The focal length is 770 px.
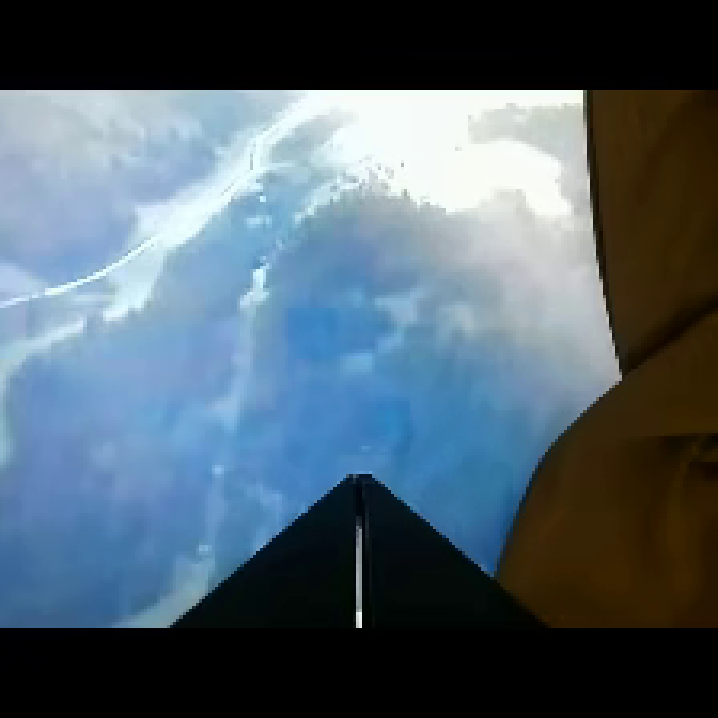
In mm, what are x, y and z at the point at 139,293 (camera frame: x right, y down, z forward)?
(-86, -34, 336)

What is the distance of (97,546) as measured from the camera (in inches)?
13.36

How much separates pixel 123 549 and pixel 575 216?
25.4 centimetres

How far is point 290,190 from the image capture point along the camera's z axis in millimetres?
340

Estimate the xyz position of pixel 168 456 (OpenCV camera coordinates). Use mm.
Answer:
(-74, 37, 339)

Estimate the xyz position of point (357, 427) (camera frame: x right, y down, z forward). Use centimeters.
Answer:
(1.0, 2.5, 34.3)

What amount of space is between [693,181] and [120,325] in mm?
264

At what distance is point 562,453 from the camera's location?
13.52 inches

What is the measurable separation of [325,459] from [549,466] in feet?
0.328

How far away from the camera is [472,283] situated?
348mm

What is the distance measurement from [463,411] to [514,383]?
27mm

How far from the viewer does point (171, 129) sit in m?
0.334

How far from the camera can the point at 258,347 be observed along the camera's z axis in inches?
13.40

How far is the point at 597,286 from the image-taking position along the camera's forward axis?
35.3 centimetres

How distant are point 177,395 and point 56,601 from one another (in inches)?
4.16

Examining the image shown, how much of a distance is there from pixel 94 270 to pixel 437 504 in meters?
0.183

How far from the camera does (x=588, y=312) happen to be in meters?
0.352

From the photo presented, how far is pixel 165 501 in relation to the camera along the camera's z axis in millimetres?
340
